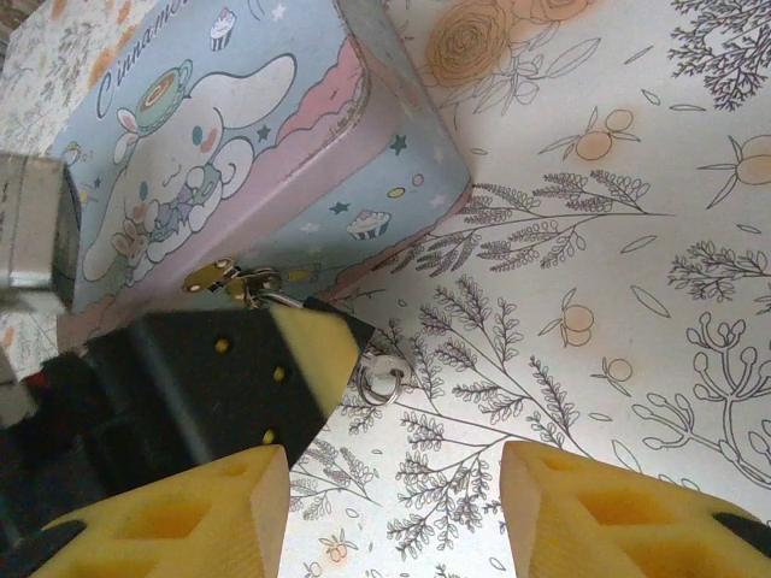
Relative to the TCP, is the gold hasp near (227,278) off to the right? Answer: No
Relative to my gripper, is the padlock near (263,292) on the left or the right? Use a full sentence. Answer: The padlock near (263,292) is positioned to the gripper's left.
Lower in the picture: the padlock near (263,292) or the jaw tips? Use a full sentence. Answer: The jaw tips are lower in the picture.
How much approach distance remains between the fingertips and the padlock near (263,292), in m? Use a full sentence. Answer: The forward offset of the padlock near (263,292) from the gripper's fingertips along the approach axis is 0.075 metres.
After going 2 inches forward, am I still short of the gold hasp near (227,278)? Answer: Yes
